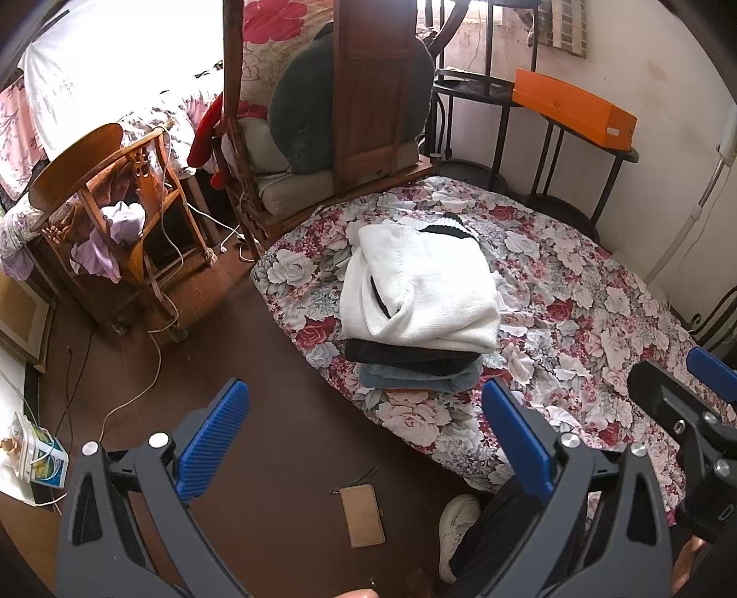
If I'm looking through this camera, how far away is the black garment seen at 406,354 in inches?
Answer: 13.2 inches
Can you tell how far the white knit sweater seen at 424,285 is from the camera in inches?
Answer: 13.4 inches
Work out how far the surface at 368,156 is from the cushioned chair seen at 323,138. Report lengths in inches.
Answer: 5.5 inches
